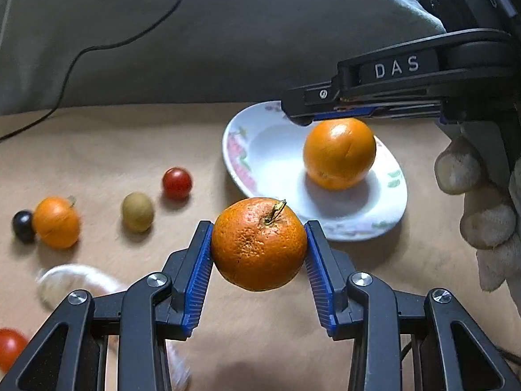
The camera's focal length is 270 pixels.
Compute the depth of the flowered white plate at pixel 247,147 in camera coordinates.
about 24.5 centimetres
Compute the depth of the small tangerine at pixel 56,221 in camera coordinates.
about 13.3 centimetres
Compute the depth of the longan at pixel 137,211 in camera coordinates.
about 16.8 centimetres
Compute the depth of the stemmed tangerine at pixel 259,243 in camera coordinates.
about 9.6 centimetres
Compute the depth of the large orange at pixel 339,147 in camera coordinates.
about 21.0 centimetres
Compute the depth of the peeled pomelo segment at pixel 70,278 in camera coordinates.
about 11.6 centimetres
